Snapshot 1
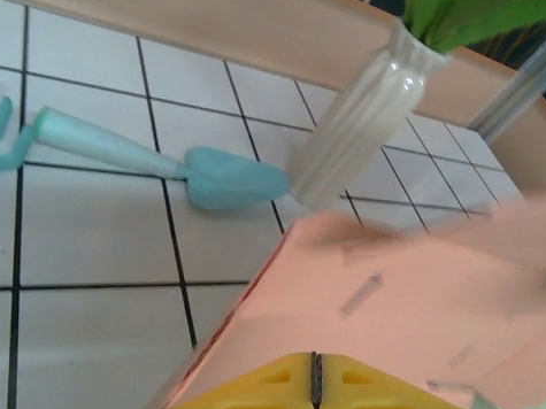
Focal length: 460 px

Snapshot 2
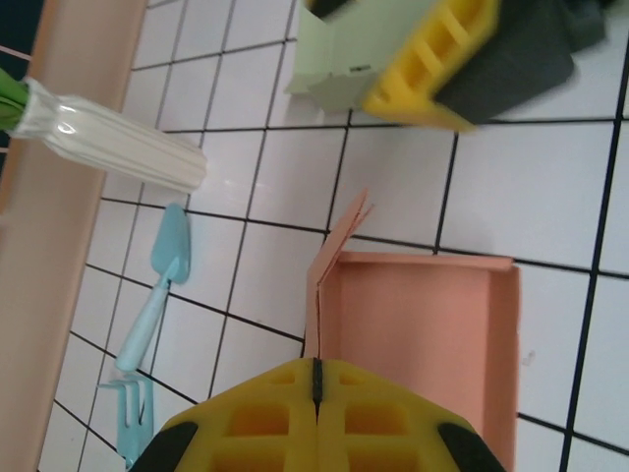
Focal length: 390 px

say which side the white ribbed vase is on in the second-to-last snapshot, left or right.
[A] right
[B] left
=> [A] right
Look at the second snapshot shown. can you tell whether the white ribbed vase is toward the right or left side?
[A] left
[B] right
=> [A] left
